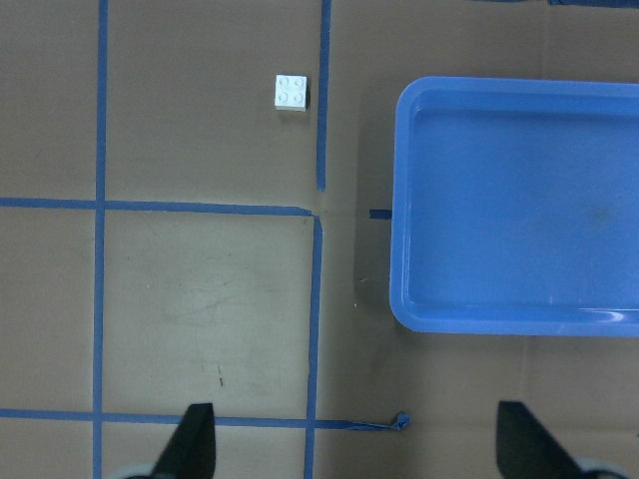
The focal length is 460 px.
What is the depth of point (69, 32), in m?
0.506
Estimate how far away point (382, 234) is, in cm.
51.5
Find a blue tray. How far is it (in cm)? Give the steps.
Position in the image: (515, 200)
Edges: (513, 333), (520, 80)
Span in the image = √((520 − 513)² + (333 − 80)²) = 253 px
Physical span ≈ 26.4 cm
Depth = focal length × physical span ÷ span in the image = 460 × 26.4 ÷ 253 = 48.0 cm
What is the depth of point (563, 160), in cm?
50.9
